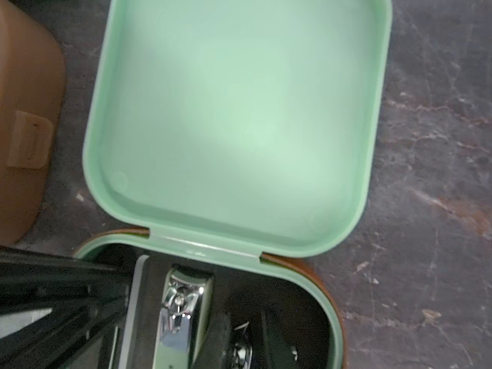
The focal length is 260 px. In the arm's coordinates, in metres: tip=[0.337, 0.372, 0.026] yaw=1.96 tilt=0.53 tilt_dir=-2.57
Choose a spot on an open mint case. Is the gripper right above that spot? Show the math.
Open mint case: at (235, 101)
Spot straight below the gripper: (251, 318)
Offset right in the picture ≈ -0.007 m
Offset up in the picture ≈ 0.084 m
Picture right, in the arm's axes = (cos(yaw), sin(yaw)) = (cos(1.96), sin(1.96)) = (-0.379, 0.925)
Picture up, in the arm's axes = (-sin(yaw), cos(yaw)) = (-0.925, -0.379)
Move = offset right × picture right + offset up × picture up = -0.007 × (-0.379, 0.925) + 0.084 × (-0.925, -0.379) = (-0.075, -0.038) m
Goal = tip + move = (0.337, 0.372) + (-0.075, -0.038) = (0.262, 0.334) m
Length of the move = √((-0.075)² + (-0.038)²) = 0.084 m
Lined up (within 0.02 m)? 0.084 ≥ 0.02, so no
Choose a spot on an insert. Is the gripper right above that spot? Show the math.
Insert: at (283, 292)
Spot straight below the gripper: (251, 318)
Offset right in the picture ≈ 0.013 m
Offset up in the picture ≈ 0.011 m
Picture right, in the arm's axes = (cos(yaw), sin(yaw)) = (cos(1.96), sin(1.96)) = (-0.379, 0.925)
Picture up, in the arm's axes = (-sin(yaw), cos(yaw)) = (-0.925, -0.379)
Move = offset right × picture right + offset up × picture up = 0.013 × (-0.379, 0.925) + 0.011 × (-0.925, -0.379) = (-0.015, 0.008) m
Goal = tip + move = (0.337, 0.372) + (-0.015, 0.008) = (0.322, 0.380) m
Length of the move = √((-0.015)² + 0.008²) = 0.017 m
Lined up (within 0.02 m)? 0.017 < 0.02, so yes
